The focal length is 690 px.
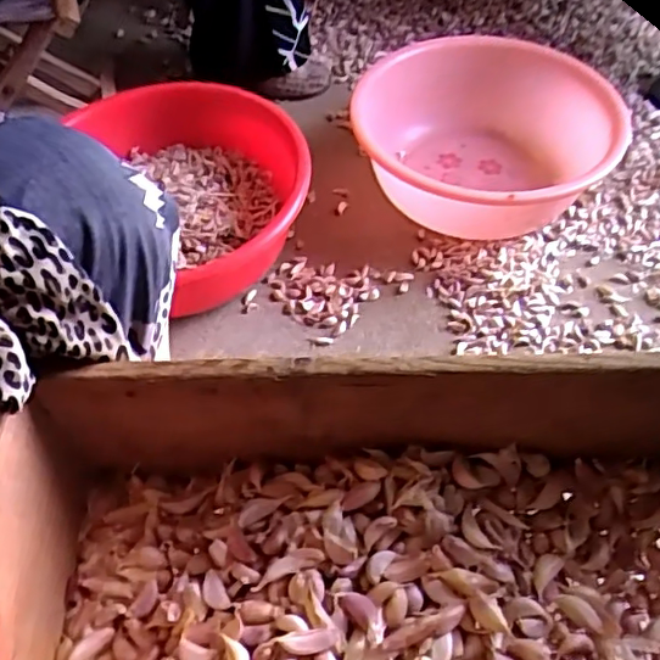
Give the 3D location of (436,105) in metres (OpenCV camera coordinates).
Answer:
(0.163, -0.343, 1.046)

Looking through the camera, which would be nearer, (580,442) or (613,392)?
(613,392)

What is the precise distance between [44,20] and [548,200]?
706 millimetres

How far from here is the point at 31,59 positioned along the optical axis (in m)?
1.06

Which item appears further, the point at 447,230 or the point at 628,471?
the point at 447,230

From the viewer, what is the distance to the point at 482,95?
1051 mm

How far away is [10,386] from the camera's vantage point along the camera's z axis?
0.917 ft

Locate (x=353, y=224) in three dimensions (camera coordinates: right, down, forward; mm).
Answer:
(34, -152, 990)

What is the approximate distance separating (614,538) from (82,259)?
29.5 cm

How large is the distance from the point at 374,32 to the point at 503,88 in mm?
299

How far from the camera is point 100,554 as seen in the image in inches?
14.21

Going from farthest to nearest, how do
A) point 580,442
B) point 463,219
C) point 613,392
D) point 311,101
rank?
point 311,101 > point 463,219 > point 580,442 > point 613,392

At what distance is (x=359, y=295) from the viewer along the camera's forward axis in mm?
892

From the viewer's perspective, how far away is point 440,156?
105.2cm

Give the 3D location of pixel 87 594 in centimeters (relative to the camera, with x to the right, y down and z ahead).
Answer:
(-12.3, 13.4, 34.6)

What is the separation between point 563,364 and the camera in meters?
0.31

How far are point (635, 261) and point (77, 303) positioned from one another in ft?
2.65

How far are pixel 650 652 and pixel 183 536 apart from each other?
236 mm

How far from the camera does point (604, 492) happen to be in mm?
362

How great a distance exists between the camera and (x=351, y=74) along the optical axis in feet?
3.89

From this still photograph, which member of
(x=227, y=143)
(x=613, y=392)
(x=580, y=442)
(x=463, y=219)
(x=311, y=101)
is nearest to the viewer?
(x=613, y=392)

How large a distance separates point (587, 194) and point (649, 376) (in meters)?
0.74

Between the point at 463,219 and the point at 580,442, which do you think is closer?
the point at 580,442
